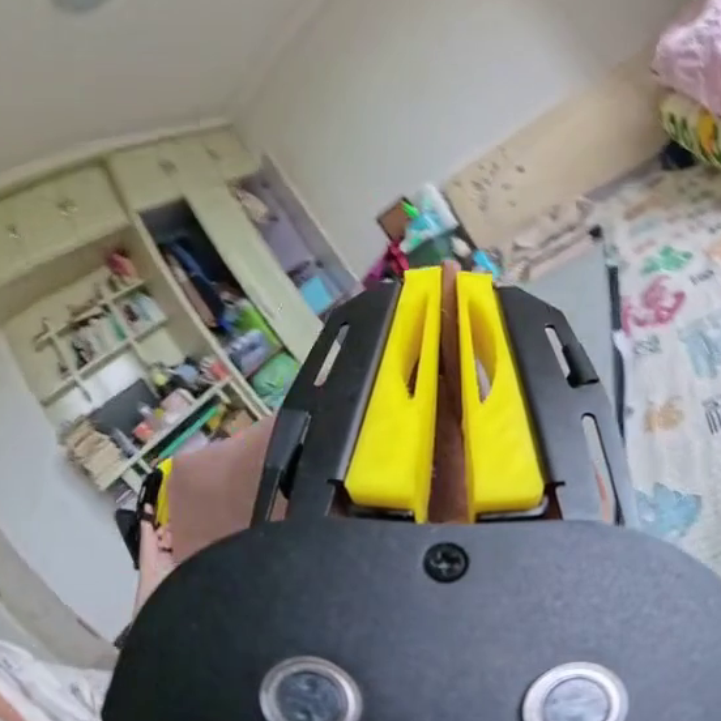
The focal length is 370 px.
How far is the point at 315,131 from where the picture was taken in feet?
11.554

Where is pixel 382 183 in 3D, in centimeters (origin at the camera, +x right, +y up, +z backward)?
(16.3, 175.1, -341.9)

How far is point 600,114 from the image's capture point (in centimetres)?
196.4

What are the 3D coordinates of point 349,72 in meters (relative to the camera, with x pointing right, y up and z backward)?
(-0.258, 2.764, -2.941)

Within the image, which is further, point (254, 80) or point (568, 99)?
point (254, 80)

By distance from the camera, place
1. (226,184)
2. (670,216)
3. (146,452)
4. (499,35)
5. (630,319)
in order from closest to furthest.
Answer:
1. (630,319)
2. (670,216)
3. (499,35)
4. (146,452)
5. (226,184)

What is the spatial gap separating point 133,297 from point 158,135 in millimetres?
1754

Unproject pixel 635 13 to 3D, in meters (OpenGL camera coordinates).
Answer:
(1.861, 2.451, -1.327)

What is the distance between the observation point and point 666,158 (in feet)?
5.295

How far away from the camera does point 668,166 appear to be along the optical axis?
1.627 m

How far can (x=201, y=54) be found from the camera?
8.761ft

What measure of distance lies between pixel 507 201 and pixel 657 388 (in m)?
2.627

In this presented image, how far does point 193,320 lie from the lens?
351.1 cm

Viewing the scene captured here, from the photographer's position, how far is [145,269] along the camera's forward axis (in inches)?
141.13

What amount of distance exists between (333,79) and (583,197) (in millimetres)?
2735

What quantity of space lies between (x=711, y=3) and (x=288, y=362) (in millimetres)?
4421

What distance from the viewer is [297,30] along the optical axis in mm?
2943

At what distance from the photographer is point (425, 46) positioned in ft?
7.933

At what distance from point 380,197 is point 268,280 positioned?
5.000 ft

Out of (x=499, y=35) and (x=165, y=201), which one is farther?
(x=165, y=201)

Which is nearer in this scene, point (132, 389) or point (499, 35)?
point (499, 35)

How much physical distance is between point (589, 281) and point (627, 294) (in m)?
0.320

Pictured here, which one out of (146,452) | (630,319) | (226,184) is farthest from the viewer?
(226,184)
